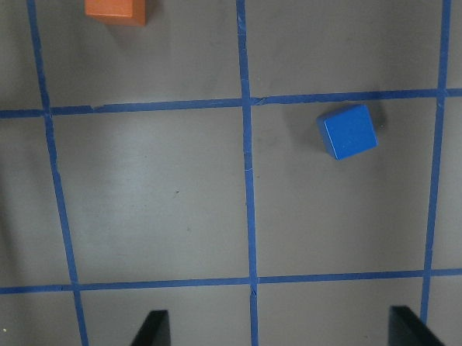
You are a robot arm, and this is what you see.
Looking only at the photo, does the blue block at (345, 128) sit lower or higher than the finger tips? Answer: higher
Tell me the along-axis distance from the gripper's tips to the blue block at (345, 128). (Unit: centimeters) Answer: 25.0 cm
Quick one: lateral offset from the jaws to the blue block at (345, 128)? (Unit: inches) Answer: right by 3.7 in
